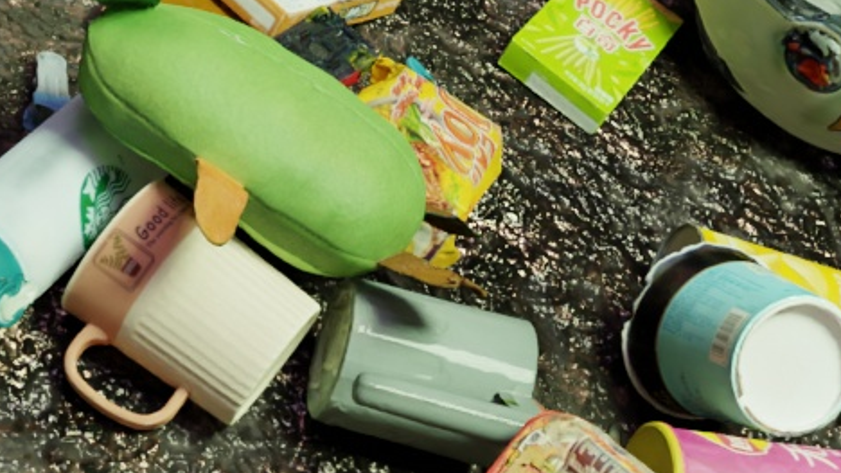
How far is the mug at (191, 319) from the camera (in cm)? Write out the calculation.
Edges: (86, 250), (264, 390)
True size ≈ 11.5 cm
Size in pixels = √((264 − 86)² + (390 − 250)²) = 226 px
Focal length ≈ 1650 px
Distance = focal length × true size / size in pixels = 1650 × 11.5 / 226 = 84.0 cm
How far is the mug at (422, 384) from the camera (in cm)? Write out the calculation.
Edges: (314, 349), (539, 406)
True size ≈ 12.2 cm
Size in pixels = √((539 − 314)² + (406 − 349)²) = 232 px
Distance = focal length × true size / size in pixels = 1650 × 12.2 / 232 = 86.8 cm
